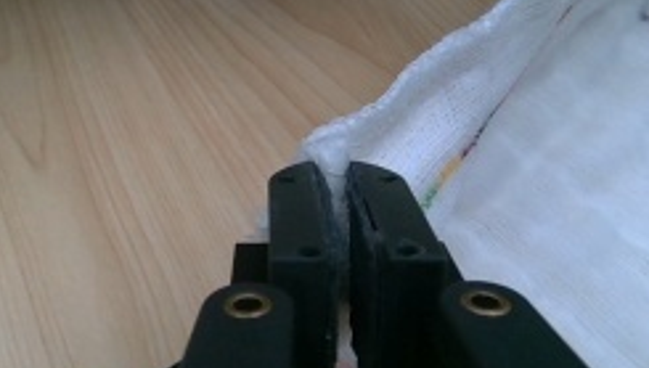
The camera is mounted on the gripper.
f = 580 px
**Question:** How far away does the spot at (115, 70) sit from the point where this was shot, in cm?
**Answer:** 20.2 centimeters, roughly.

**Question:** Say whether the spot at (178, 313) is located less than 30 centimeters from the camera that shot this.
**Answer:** Yep.

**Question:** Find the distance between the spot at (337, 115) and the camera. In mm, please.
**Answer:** Somewhere near 211 millimeters.

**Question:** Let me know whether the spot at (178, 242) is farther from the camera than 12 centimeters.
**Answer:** Yep.

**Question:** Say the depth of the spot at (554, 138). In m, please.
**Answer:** It's roughly 0.218 meters from the lens.

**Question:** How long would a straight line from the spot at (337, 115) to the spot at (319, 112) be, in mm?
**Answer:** My estimate is 7 millimeters.

